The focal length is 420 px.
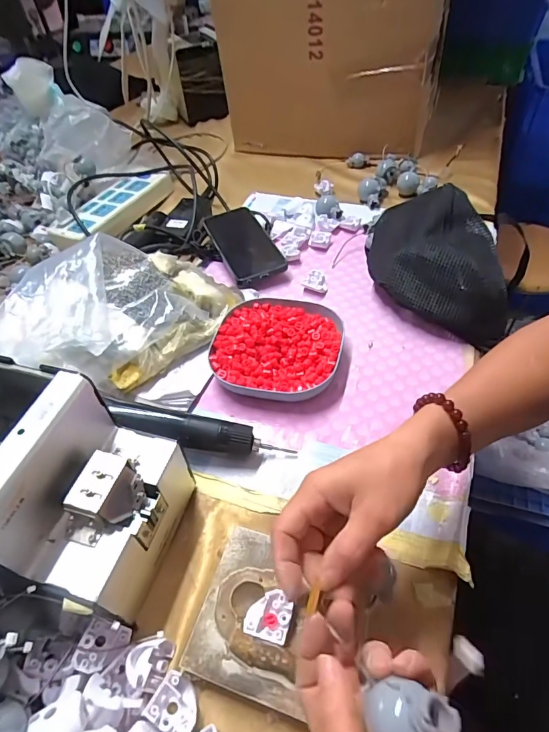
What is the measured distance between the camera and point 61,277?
1.484ft

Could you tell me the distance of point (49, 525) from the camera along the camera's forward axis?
29.3 centimetres

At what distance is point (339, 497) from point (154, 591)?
0.607 ft

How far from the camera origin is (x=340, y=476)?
0.255 m

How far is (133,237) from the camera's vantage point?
0.625 m

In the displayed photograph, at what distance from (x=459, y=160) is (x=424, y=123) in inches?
7.66

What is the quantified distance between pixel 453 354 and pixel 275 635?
1.132ft

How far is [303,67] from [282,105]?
112 millimetres

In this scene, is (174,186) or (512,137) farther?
(512,137)

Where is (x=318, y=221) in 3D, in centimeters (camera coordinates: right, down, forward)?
(7.0, -22.8, 69.1)

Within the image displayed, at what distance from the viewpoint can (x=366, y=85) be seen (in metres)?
0.820

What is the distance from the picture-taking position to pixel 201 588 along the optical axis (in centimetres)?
32.7

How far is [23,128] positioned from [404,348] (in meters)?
1.074

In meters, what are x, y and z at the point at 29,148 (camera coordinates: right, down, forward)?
(-0.573, -0.503, 1.017)

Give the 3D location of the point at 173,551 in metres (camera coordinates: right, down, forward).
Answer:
(-0.086, 0.158, 0.353)

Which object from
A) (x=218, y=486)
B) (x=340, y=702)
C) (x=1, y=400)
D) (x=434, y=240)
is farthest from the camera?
(x=434, y=240)

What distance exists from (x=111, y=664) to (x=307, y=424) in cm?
25.5

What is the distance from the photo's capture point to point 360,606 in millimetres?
291

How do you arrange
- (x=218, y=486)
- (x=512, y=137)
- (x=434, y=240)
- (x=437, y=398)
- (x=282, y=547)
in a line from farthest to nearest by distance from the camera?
1. (x=512, y=137)
2. (x=434, y=240)
3. (x=218, y=486)
4. (x=437, y=398)
5. (x=282, y=547)

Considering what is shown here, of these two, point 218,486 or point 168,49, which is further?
point 168,49

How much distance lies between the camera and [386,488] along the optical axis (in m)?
0.245

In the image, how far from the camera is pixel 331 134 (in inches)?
39.87

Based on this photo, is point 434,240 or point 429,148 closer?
point 434,240
